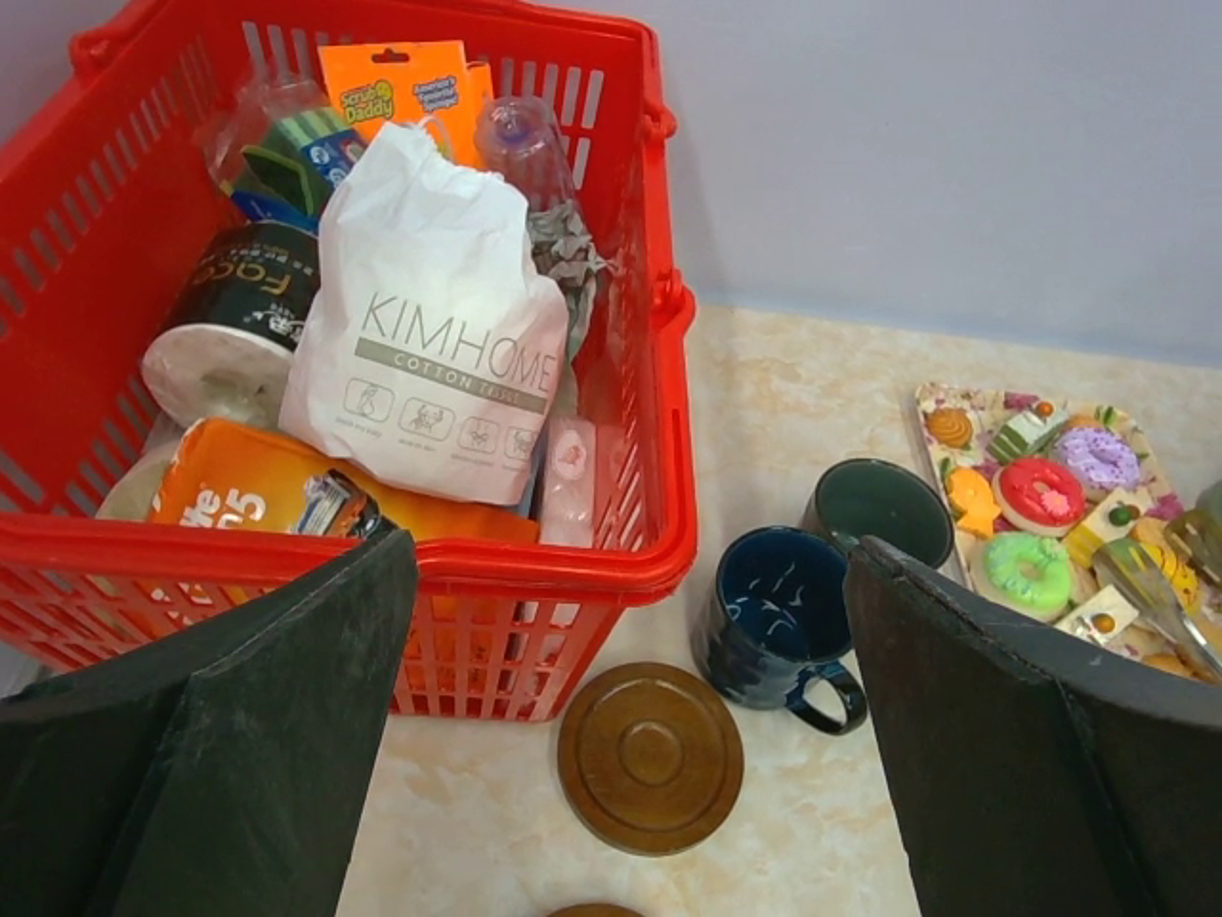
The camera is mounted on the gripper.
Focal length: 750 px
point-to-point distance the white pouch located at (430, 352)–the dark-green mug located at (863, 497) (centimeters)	30.9
